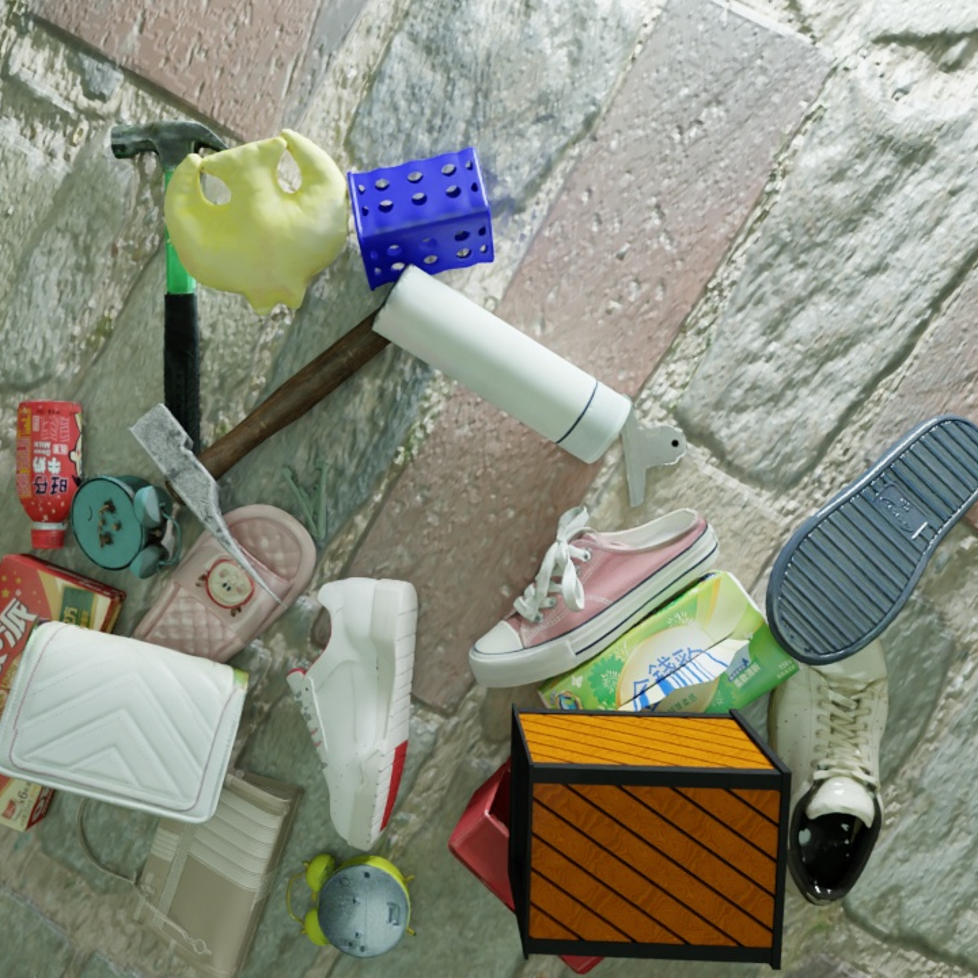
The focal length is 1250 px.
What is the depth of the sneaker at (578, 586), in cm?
107.0
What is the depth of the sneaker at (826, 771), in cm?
103.3
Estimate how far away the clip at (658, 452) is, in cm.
109.4
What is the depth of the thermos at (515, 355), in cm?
107.9
